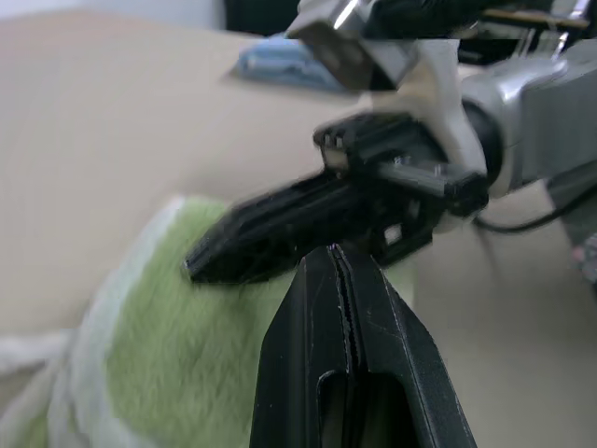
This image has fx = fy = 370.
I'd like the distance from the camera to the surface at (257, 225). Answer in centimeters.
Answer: Its depth is about 13.2 centimeters.
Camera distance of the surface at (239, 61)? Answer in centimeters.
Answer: Close to 41.4 centimeters.
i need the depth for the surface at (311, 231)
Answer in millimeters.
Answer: I'd estimate 135 millimeters.
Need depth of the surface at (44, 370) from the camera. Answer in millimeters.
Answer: Roughly 135 millimeters.
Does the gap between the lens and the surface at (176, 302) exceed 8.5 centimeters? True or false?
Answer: true
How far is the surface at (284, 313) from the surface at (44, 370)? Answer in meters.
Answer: About 0.119 meters, straight-line.
